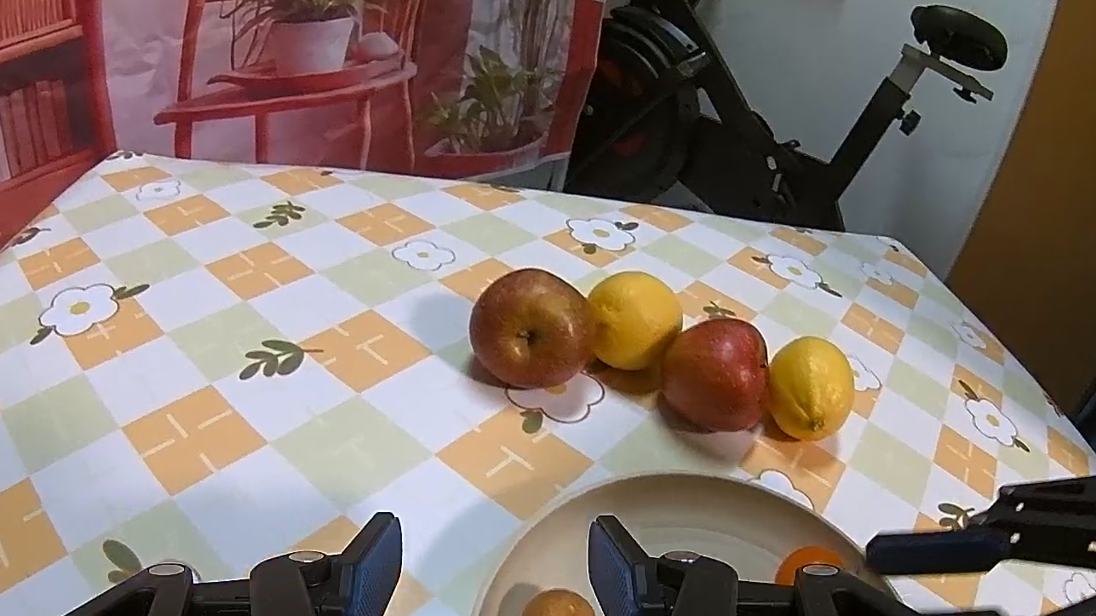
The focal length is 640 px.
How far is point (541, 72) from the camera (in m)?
1.200
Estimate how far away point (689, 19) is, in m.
1.190
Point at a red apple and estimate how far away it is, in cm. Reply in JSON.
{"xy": [530, 323], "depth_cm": 31.6}
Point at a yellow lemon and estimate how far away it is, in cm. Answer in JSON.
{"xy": [809, 373], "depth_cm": 31.6}
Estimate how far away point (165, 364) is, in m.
0.319
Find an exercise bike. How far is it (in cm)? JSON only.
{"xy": [643, 138], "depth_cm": 139.0}
